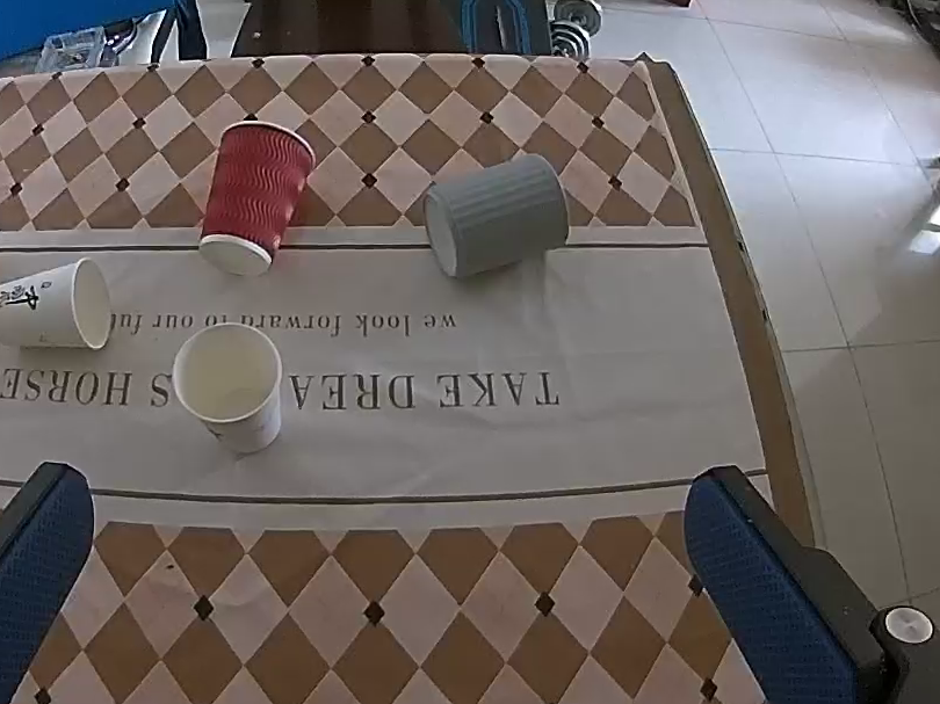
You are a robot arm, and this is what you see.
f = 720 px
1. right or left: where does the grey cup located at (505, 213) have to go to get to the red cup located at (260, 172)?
Left
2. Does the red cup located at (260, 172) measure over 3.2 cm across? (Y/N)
Y
